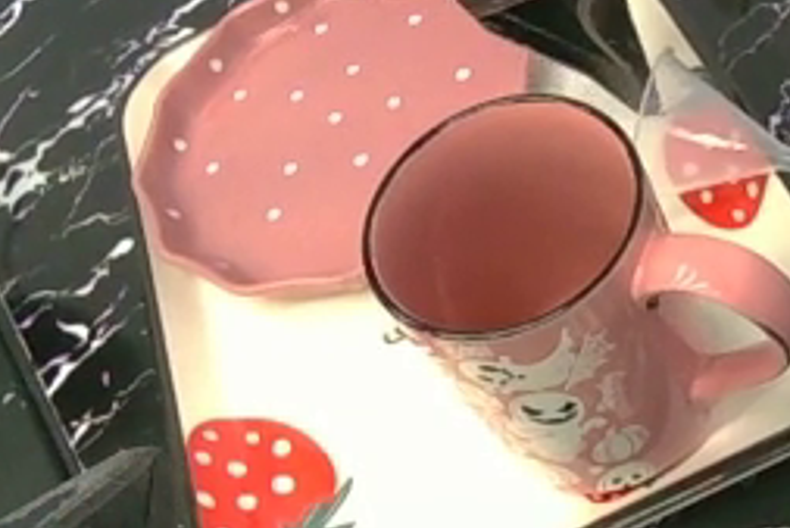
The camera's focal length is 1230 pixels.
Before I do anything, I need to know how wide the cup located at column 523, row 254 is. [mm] It measures about 78 mm.
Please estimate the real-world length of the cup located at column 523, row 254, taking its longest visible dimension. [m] close to 0.132 m
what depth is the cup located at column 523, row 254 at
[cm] About 40.4 cm.
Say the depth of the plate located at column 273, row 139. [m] It's 0.569 m away.
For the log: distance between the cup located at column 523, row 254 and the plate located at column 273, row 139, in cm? About 21.2 cm apart.
